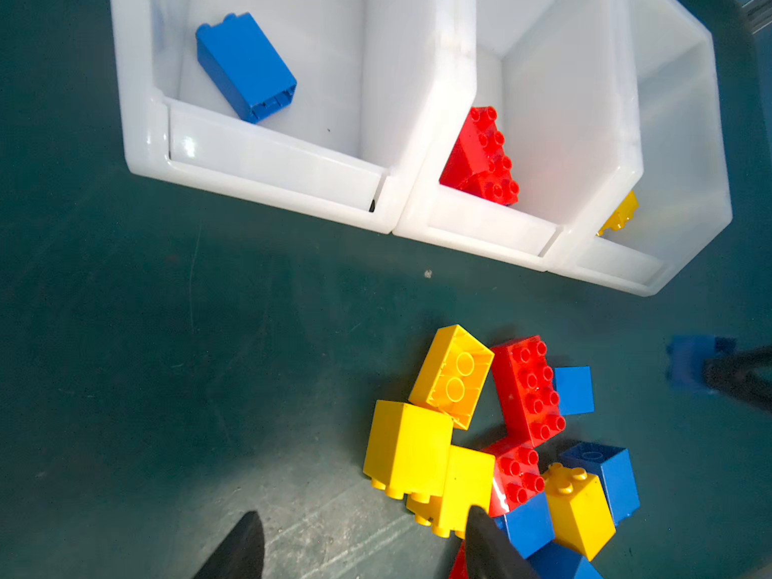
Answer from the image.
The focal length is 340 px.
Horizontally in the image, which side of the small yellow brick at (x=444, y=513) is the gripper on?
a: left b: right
a
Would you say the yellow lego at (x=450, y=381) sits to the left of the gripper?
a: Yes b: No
b
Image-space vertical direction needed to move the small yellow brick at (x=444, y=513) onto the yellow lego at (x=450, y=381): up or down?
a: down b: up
b
